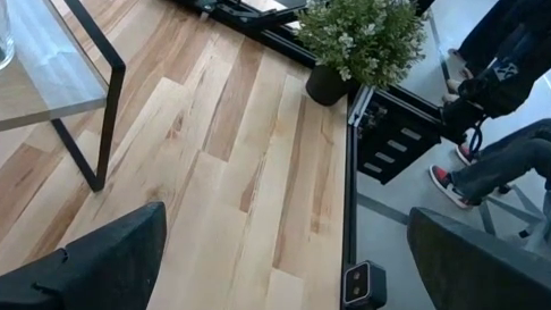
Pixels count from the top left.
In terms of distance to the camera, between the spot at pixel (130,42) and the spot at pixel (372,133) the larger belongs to the spot at pixel (372,133).
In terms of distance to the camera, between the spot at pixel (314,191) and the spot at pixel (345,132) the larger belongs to the spot at pixel (345,132).
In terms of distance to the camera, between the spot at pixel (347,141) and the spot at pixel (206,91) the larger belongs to the spot at pixel (347,141).
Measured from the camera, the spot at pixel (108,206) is 39 centimeters away.
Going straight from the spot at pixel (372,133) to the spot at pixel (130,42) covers 53 centimeters.
